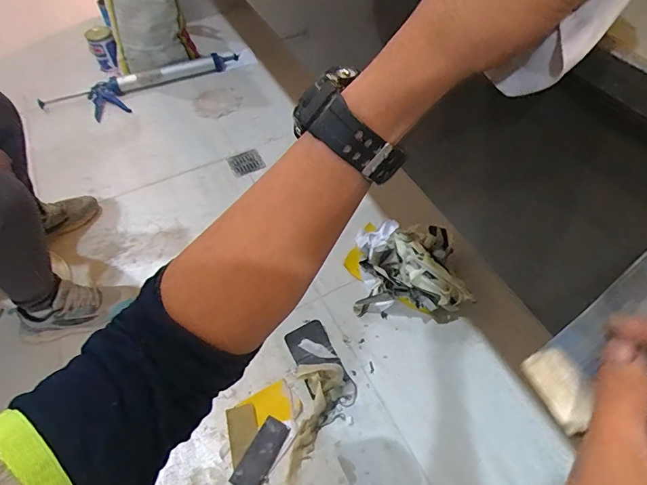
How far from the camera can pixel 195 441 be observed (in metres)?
0.847

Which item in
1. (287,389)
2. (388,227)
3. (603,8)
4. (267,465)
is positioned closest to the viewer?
(603,8)

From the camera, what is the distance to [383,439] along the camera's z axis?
852 millimetres

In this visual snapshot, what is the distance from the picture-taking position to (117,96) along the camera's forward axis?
1.619 m

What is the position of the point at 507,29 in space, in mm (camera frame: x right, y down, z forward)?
(85, -98, 192)

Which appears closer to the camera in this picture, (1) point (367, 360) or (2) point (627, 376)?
(2) point (627, 376)

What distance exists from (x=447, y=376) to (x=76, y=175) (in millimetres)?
1169

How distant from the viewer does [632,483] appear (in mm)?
187

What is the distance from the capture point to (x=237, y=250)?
0.253m

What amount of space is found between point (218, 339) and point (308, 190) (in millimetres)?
114

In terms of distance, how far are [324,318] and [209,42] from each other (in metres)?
1.334

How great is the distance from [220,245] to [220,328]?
54 mm

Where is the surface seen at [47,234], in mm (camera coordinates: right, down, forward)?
(-752, -21, 1136)

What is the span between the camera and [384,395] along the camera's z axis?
909 millimetres

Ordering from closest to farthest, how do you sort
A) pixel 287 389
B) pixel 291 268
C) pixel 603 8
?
pixel 603 8, pixel 291 268, pixel 287 389

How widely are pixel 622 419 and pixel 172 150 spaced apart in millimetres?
1426

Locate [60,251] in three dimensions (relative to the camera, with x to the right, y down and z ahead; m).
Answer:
(-0.701, 0.024, 1.111)

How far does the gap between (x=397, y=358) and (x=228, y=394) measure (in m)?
0.384

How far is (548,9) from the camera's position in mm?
189

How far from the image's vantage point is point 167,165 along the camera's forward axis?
1.343 metres

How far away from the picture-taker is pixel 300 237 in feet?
0.843

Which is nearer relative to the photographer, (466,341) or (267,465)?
(267,465)
